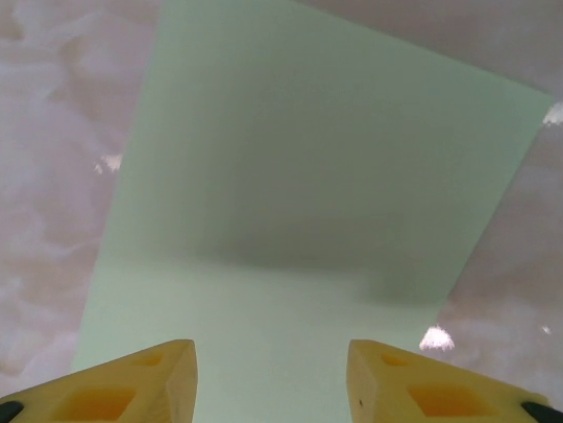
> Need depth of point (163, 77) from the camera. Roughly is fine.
Maybe 10 centimetres.
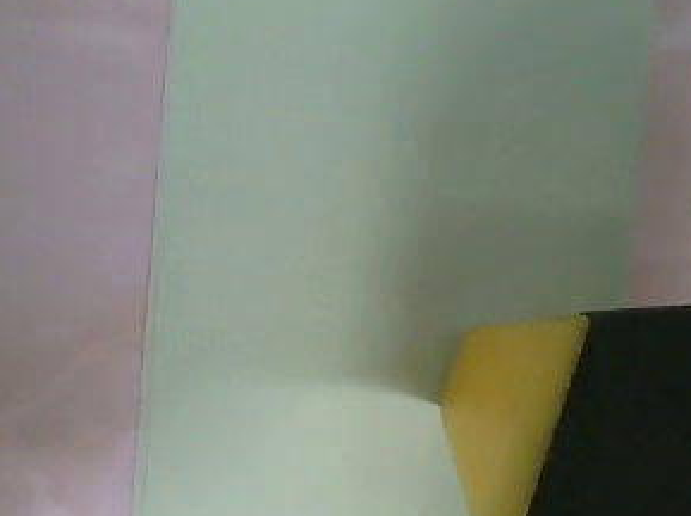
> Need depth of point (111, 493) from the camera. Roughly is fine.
Maybe 11 centimetres.
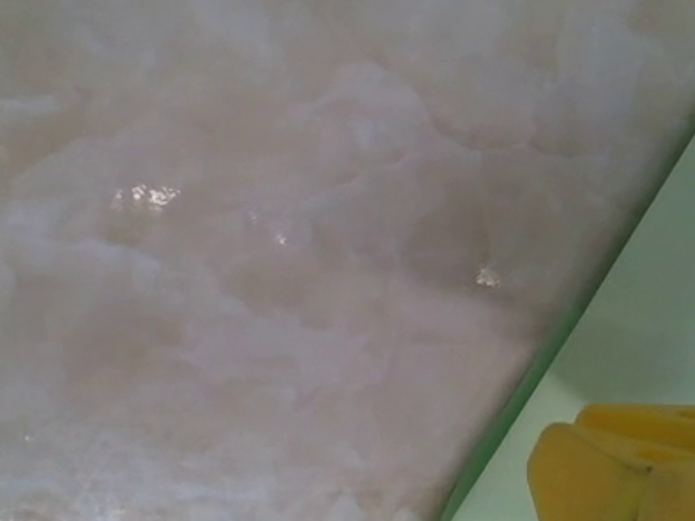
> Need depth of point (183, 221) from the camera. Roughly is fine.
Maybe 18 centimetres.
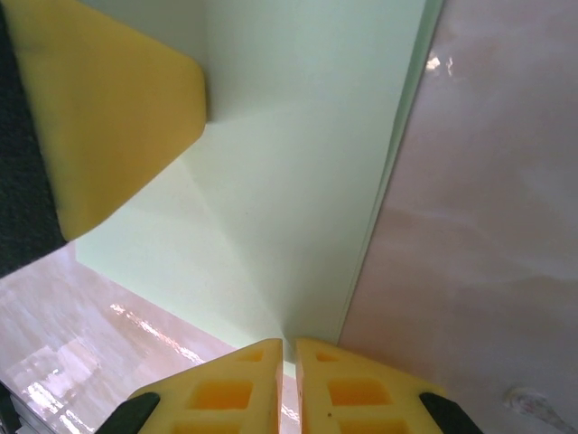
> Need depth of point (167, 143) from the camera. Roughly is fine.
Maybe 7 centimetres.
